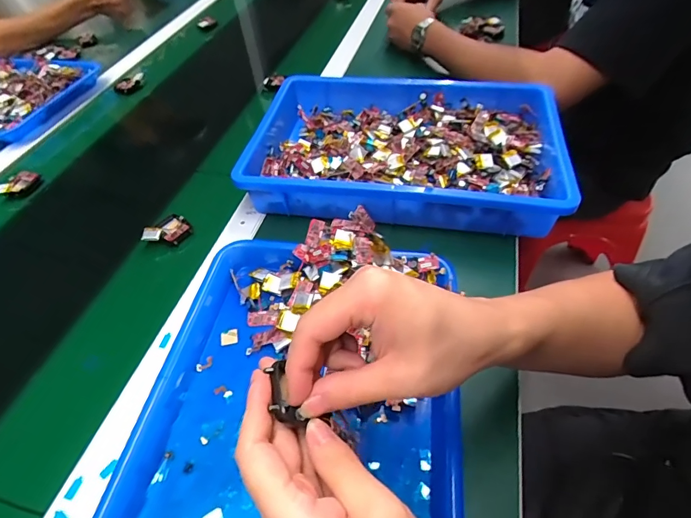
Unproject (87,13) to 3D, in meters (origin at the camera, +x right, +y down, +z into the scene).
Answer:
(-0.583, -0.553, 0.935)

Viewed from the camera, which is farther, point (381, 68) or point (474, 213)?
point (381, 68)

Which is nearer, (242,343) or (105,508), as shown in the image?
(105,508)

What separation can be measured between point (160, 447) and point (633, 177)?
881 mm

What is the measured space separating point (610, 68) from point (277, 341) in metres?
0.561

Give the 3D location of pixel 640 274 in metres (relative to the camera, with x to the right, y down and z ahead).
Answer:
(0.228, 0.012, 0.320)

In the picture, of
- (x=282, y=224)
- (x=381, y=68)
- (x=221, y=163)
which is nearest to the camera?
(x=282, y=224)

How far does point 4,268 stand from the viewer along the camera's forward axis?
35.40 inches

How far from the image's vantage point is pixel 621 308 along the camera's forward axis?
0.313m

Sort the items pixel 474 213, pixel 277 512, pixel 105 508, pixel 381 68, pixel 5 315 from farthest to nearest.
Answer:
1. pixel 5 315
2. pixel 381 68
3. pixel 474 213
4. pixel 105 508
5. pixel 277 512

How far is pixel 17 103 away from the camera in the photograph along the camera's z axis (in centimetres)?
69.7

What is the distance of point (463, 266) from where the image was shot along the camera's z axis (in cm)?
48.1

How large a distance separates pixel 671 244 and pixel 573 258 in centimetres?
73.2

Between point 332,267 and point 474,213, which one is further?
point 474,213

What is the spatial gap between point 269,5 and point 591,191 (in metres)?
1.081

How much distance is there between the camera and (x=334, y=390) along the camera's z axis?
0.229 m

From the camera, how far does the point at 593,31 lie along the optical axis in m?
0.519

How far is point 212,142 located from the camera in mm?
1368

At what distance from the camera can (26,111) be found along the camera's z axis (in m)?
0.690

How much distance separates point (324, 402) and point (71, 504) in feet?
0.790

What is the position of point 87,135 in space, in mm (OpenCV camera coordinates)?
(-453, -217, 728)

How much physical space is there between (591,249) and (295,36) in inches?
46.28

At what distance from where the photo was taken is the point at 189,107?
4.176 feet
